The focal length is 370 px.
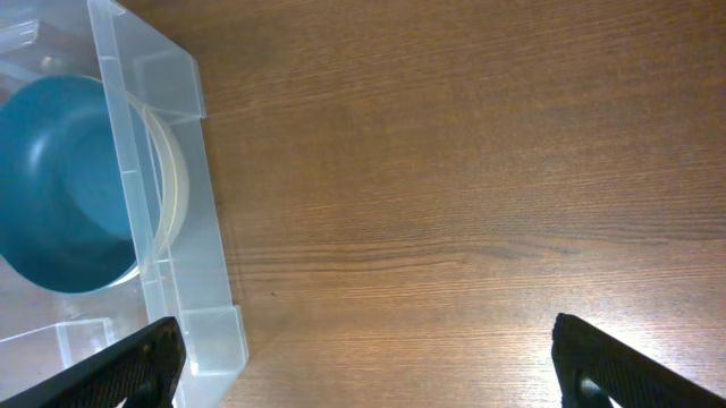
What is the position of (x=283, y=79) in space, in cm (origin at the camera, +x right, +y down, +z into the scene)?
(-7.8, -12.5, 37.3)

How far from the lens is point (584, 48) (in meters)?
0.321

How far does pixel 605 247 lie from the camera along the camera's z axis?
1.078 ft

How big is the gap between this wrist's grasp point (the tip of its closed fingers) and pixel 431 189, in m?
0.272

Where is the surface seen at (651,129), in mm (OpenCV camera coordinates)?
(253, -63, 315)

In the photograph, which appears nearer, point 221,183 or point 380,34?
point 380,34

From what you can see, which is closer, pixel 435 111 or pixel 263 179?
pixel 435 111

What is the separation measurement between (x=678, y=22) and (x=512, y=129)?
0.157 metres

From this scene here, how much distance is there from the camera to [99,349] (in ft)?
1.435

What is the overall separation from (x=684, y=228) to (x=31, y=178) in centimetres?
63.6

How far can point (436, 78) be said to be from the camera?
0.345 m

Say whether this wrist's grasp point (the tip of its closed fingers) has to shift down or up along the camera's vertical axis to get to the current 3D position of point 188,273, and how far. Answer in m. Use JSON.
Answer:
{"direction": "down", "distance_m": 0.030}

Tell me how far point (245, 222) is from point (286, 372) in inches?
6.58

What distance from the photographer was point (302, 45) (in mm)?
367

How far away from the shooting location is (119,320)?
0.429 m

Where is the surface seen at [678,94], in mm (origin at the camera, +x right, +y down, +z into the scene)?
(272, -92, 310)

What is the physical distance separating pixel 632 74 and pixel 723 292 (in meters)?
0.204

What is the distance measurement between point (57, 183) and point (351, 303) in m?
0.345

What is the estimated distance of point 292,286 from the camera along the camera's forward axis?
38.6 cm

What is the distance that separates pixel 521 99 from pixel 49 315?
1.932ft

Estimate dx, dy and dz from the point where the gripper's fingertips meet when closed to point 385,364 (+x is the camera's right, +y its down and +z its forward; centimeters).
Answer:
(2.6, 13.0, 27.9)

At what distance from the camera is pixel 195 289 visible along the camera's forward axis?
0.348m

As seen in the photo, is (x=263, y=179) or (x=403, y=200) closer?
(x=403, y=200)

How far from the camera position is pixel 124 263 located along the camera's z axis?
1.233 ft

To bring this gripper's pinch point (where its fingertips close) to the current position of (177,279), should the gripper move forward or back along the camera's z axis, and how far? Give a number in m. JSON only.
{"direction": "forward", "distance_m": 0.215}
